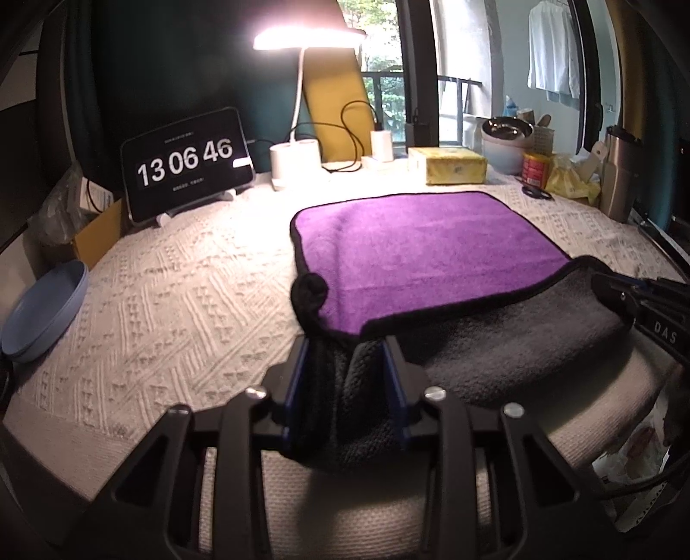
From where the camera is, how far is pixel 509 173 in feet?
1.456

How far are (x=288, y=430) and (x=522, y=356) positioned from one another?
11.8cm

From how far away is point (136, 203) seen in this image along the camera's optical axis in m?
0.353

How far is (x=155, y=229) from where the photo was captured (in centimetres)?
36.4

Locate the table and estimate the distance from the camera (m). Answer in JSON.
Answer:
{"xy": [181, 302], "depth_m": 0.210}

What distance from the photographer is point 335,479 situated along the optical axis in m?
0.098

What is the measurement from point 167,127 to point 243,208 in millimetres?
258

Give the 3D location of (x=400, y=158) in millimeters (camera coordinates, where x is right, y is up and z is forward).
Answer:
(110, 229, 460)

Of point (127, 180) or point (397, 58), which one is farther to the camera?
point (397, 58)

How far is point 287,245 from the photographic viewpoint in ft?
0.901

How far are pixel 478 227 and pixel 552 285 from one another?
0.120 m

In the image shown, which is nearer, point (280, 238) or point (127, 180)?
point (280, 238)

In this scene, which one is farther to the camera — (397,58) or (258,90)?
(397,58)

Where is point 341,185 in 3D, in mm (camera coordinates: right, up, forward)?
(-3, 154, 424)

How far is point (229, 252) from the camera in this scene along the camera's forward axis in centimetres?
27.4

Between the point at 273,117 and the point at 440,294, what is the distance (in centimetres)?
45.5

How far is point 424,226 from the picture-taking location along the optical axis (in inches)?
10.90

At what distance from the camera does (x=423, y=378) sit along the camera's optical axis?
0.281 feet
